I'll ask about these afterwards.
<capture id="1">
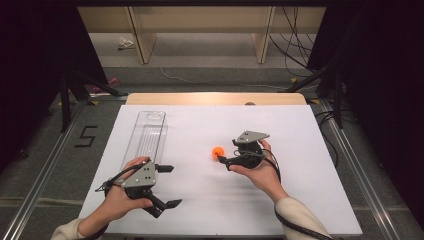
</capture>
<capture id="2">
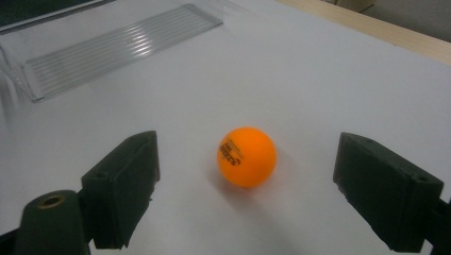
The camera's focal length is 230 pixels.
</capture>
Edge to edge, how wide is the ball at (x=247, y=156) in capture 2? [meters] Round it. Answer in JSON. {"answer_m": 0.04}
